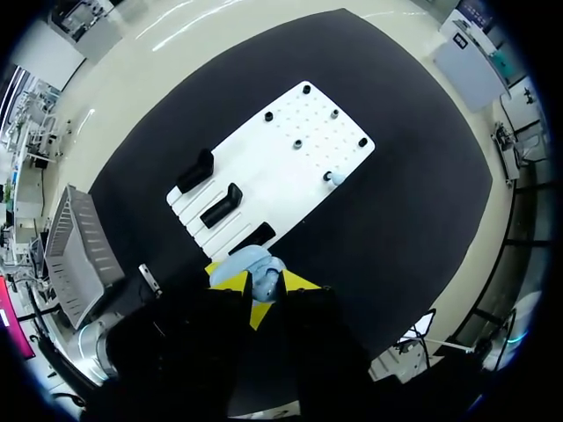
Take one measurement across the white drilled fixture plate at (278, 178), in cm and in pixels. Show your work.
Real size ~ 15.8 cm
Edges: (230, 134), (306, 215)
Size in pixels = sqrt((306 - 230)**2 + (215 - 134)**2) = 111 px
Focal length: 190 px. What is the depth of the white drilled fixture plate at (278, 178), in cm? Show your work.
Depth = focal length * real size / size in pixels = 190 * 15.8 / 111 = 27.0 cm
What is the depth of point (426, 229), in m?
0.238
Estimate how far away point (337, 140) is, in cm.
24.9
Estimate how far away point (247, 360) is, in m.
0.238
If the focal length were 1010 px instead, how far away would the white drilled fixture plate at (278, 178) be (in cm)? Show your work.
Depth = focal length * real size / size in pixels = 1010 * 15.8 / 111 = 143.8 cm
